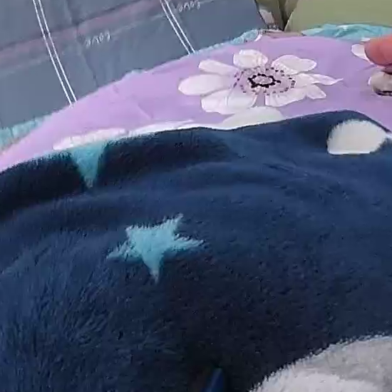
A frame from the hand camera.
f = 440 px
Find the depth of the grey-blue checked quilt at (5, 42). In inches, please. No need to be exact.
35 inches
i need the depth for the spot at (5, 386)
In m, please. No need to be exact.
0.11 metres
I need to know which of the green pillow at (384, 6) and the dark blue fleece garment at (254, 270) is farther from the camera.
the green pillow
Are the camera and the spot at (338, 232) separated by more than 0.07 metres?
yes
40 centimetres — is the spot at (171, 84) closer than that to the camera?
no
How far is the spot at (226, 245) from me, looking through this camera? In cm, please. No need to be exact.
12 centimetres
